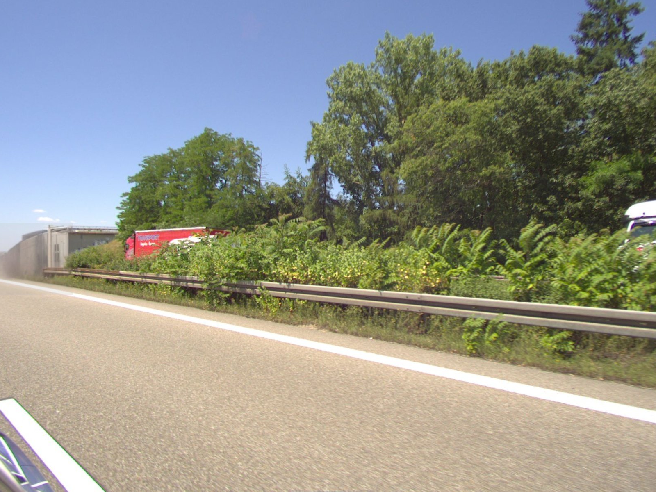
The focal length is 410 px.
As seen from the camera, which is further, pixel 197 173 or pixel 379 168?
pixel 197 173

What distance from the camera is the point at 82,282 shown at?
16535 millimetres

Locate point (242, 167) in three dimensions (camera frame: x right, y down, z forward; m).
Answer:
(-11.23, -10.11, 53.90)

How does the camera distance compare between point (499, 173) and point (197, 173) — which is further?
point (197, 173)

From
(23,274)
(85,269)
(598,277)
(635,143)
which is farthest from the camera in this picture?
(635,143)

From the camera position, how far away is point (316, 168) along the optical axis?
54.7 metres

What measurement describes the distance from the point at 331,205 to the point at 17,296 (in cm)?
4429

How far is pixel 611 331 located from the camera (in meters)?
4.88

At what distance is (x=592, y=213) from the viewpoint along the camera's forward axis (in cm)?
2523

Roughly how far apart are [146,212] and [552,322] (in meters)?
69.6

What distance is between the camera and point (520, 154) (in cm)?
2920

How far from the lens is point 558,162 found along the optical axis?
29.9 m

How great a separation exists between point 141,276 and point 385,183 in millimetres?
43843

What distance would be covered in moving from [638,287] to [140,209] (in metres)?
70.0

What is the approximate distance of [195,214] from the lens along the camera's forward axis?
2222 inches

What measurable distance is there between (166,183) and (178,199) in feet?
36.1

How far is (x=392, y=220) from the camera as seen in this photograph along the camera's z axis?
5350 cm

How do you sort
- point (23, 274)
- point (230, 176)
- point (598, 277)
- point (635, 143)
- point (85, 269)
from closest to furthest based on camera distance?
1. point (598, 277)
2. point (85, 269)
3. point (23, 274)
4. point (635, 143)
5. point (230, 176)

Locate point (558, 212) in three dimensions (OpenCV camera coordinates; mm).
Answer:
(15812, -2253, 27904)

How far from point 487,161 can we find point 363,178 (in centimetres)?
2445

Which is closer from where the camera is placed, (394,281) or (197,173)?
(394,281)

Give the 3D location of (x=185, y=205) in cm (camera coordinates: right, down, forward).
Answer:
(-2010, -555, 5774)

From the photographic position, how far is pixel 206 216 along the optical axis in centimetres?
5639
